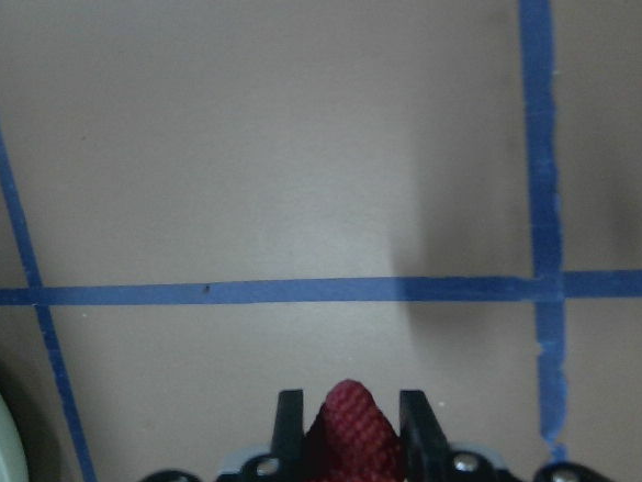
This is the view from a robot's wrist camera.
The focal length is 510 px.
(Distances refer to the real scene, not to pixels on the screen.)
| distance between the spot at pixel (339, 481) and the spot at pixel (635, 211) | 12.6 cm |
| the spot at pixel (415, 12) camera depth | 17.1 cm |
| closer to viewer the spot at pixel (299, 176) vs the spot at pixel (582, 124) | the spot at pixel (582, 124) |
